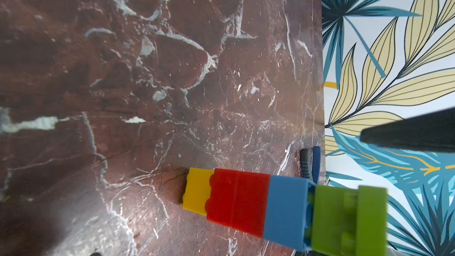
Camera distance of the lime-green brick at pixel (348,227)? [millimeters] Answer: Approx. 93 millimeters
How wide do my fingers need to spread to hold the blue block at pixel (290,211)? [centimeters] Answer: Approx. 2.3 centimeters
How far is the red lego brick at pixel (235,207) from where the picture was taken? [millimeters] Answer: Approx. 120 millimeters
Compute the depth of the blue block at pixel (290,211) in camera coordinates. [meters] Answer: Approx. 0.100 meters
